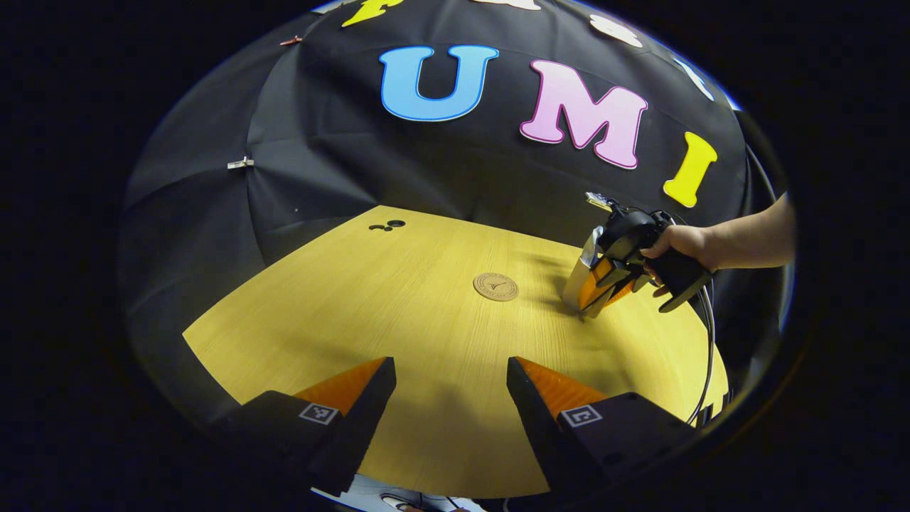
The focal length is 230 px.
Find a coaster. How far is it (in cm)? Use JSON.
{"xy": [495, 286], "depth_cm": 43.4}
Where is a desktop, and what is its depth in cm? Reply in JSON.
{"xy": [398, 320], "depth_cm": 31.8}
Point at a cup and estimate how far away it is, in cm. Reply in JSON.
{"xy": [576, 281], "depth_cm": 37.2}
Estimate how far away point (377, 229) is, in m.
0.58
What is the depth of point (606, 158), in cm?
45.8
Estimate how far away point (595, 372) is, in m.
0.24
